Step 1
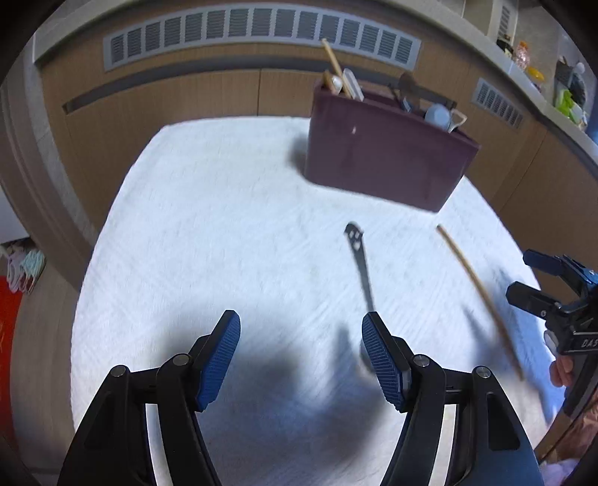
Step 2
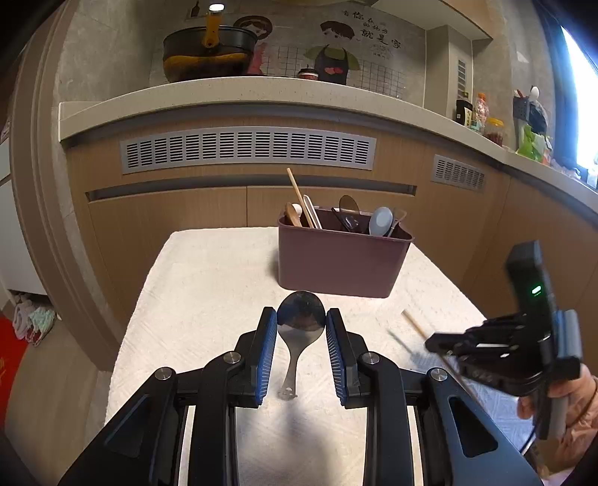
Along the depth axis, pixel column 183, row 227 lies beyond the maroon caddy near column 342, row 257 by 18.4 cm.
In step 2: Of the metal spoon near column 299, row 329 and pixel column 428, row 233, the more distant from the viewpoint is pixel column 428, row 233.
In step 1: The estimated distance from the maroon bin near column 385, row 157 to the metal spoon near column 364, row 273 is 11.9 cm.
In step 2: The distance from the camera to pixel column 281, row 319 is 12.5 cm.
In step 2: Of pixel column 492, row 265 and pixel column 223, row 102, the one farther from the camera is pixel column 492, row 265.
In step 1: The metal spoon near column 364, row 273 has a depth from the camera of 17.8 cm.
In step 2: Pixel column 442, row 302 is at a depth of 33.3 cm.
